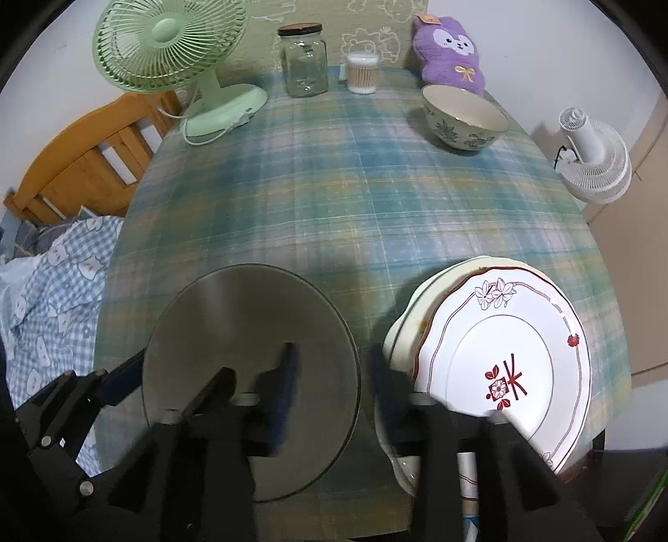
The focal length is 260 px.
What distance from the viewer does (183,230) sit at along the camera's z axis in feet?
0.839

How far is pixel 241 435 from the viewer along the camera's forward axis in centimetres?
6.2

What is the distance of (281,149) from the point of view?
301mm

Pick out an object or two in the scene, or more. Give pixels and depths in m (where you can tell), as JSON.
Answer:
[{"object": "white fan", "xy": [592, 162]}, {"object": "glass jar", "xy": [304, 63]}, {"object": "large grey bowl", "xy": [251, 346], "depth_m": 0.155}, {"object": "floral bowl", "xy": [464, 121]}, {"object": "purple plush toy", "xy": [451, 55]}, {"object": "green desk fan", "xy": [166, 55]}]

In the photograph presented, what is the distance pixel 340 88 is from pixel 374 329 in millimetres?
438

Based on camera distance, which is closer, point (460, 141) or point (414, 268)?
point (414, 268)

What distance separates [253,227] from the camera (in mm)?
251

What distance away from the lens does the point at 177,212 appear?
10.54 inches

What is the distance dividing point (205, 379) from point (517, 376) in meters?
0.234

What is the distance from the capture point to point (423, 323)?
162 mm

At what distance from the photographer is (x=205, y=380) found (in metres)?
0.147

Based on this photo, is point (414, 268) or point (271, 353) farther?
point (414, 268)

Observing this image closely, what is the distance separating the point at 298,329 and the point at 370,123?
12.94 inches

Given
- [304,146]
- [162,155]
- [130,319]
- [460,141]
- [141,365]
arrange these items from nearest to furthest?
[141,365] → [130,319] → [460,141] → [304,146] → [162,155]

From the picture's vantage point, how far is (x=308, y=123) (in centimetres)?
32.4

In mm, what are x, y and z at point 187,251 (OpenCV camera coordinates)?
(-155, -37, 244)

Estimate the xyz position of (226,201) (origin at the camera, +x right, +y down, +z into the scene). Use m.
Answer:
(-0.122, -0.097, 0.268)

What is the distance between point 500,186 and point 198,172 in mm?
409
